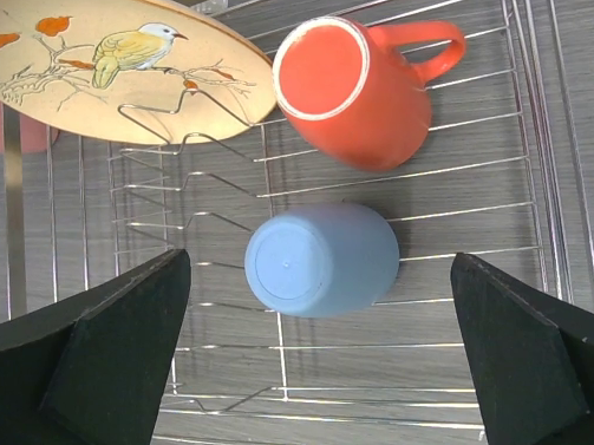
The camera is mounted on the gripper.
Operator: Measured from the camera, is the spot at (591, 51) farther than the spot at (389, 359)?
(1) No (2) Yes
Robot: (1) No
Operator: Depth comparison between the spot at (41, 322) and the spot at (521, 266): which is farther?
(1) the spot at (41, 322) (2) the spot at (521, 266)
Robot: (2) the spot at (521, 266)
Operator: what is distance of the spot at (52, 143) to the camera
(1) 513 millimeters (2) 1029 millimeters (3) 4131 millimeters (4) 2061 millimeters
Robot: (1) 513 millimeters
